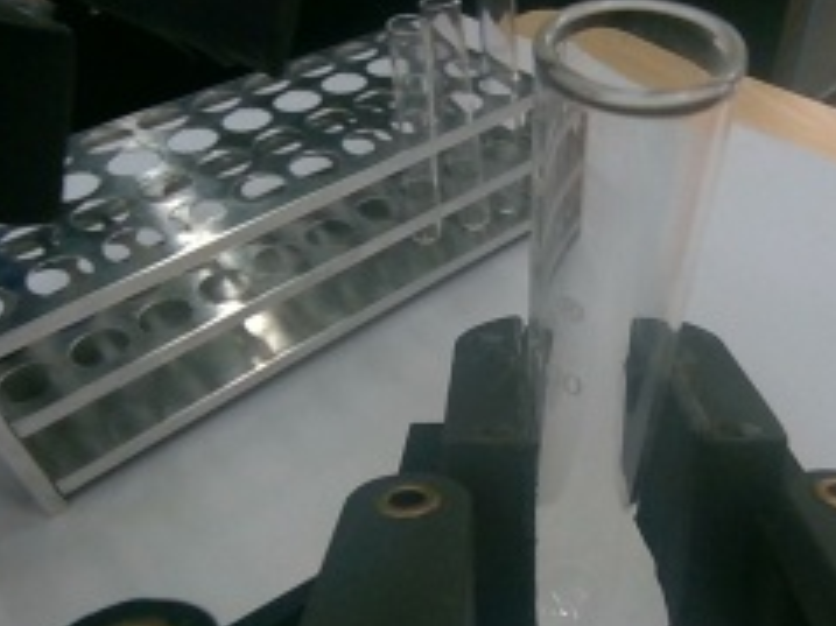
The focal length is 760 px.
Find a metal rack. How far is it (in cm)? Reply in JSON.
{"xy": [243, 236], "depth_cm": 25.4}
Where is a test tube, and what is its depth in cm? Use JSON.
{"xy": [638, 57], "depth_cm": 6.8}
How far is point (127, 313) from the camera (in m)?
0.262
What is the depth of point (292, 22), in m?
0.147
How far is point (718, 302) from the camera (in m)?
0.335
